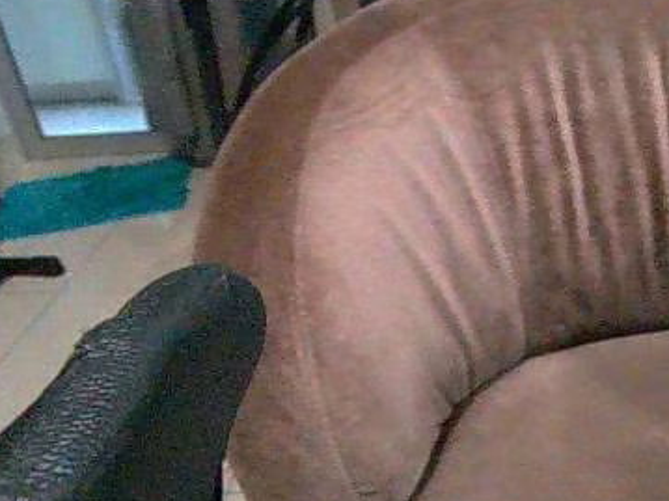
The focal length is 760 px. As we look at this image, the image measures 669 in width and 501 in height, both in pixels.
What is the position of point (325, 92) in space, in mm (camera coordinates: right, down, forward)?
(-6, -133, 651)

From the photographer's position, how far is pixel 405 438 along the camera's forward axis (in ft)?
2.018

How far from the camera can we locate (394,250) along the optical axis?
0.624 m

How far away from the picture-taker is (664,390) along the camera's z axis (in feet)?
2.248

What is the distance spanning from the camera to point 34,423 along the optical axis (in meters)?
0.070

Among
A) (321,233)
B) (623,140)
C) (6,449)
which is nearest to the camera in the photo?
(6,449)

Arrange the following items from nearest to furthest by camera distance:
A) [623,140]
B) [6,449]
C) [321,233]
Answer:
[6,449]
[321,233]
[623,140]

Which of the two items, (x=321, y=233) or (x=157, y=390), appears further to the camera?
(x=321, y=233)

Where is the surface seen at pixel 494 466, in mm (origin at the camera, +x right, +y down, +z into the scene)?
(138, 185, 645)

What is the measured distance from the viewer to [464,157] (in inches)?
27.02

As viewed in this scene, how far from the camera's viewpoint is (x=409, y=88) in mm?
674

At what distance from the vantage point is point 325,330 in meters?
0.556

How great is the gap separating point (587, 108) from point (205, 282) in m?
0.675

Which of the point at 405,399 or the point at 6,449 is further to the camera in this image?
the point at 405,399

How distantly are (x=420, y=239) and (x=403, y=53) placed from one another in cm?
17.4

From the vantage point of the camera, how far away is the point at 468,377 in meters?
0.711

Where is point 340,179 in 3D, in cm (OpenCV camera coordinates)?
(0.6, -5.6, 60.8)

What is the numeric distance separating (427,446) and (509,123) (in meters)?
0.301

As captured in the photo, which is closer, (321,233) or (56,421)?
(56,421)

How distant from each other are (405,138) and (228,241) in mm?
183

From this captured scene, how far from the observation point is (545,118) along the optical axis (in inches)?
27.66

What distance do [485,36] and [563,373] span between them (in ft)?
1.098

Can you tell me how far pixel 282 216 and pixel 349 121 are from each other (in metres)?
0.113
